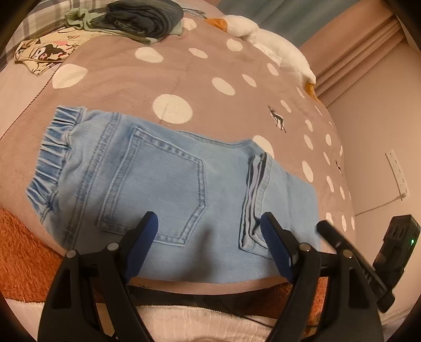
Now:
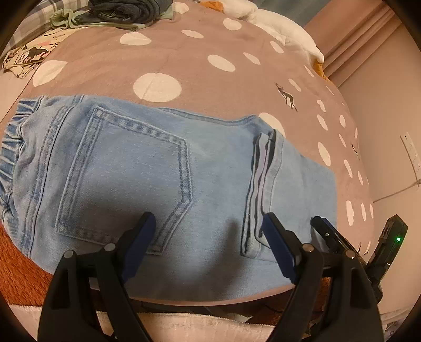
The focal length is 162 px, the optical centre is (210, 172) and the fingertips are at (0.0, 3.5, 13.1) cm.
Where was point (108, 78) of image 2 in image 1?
[129, 94]
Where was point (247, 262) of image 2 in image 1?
[243, 255]
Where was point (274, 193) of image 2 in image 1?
[263, 203]
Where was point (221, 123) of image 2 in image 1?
[224, 145]
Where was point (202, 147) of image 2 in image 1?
[213, 166]
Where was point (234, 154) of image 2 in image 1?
[234, 171]
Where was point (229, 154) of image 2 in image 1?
[231, 171]
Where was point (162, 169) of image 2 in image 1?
[186, 181]
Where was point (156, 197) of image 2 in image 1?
[180, 202]
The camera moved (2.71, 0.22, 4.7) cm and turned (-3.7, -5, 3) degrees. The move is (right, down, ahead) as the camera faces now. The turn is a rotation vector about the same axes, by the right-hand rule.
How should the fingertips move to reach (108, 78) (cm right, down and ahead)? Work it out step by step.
Same point in image 1: (129, 94)
Lens distortion: too large to triangulate
Estimated depth ≈ 16.0 cm
Right of the camera ≈ -14.0 cm
Down from the camera ≈ -12.9 cm
Offset = (right, down, depth) - fingertips = (-14.0, -12.9, 16.0) - (0.0, 3.5, 13.1) = (-14.0, -16.4, 2.9) cm
If I closed now, would that point be between the fingertips? no
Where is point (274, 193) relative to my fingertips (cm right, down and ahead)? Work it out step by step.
Same point in image 1: (263, 203)
Lens distortion: small
Without the rotation = (263, 203) rotated by (3.7, 5, -3) degrees = (280, 190)
Shift in x = 280 - 274 = 6 px, too small to triangulate
Estimated depth ≈ 17.9 cm
Right of the camera ≈ 7.5 cm
Down from the camera ≈ 2.6 cm
Offset = (right, down, depth) - fingertips = (7.5, 2.6, 17.9) - (0.0, 3.5, 13.1) = (7.5, -0.9, 4.8) cm
If I closed now, would that point be between the fingertips? no
